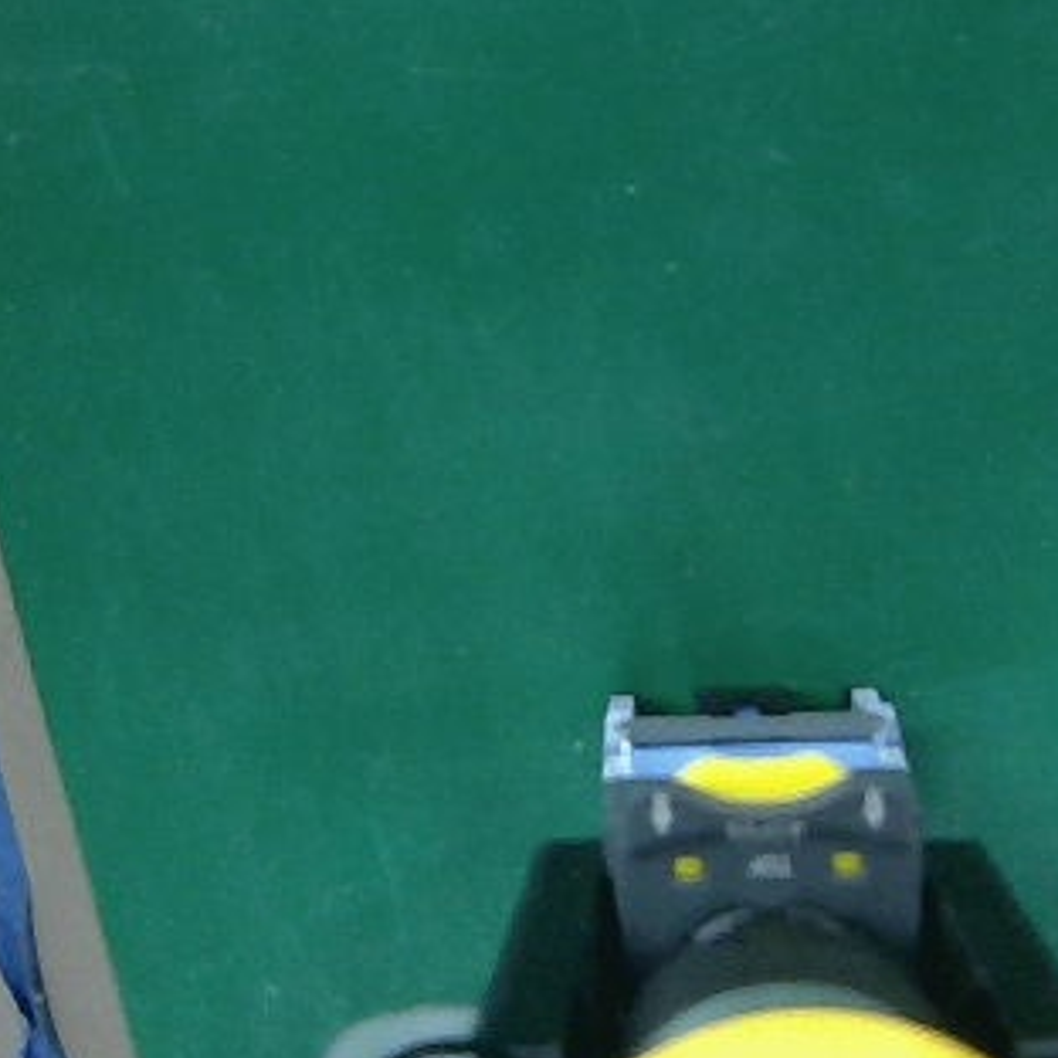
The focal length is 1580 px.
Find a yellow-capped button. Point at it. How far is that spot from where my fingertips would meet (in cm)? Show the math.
Where the fingertips would meet: at (756, 934), depth ~ 16.0 cm
Yellow-capped button: at (751, 781), depth ~ 14.6 cm
Forward = object depth - fingertip depth = 14.6 - 16.0 = -1.4 cm
Right of the fingertips ~ -0.2 cm
Down from the fingertips ~ -1.9 cm
Distance = sqrt(forward**2 + right**2 + down**2) = sqrt((-1.4)**2 + (-0.2)**2 + (-1.9)**2) = 2.4 cm
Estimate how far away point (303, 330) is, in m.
0.171
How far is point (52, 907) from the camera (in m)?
0.257
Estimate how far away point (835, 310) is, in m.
0.170
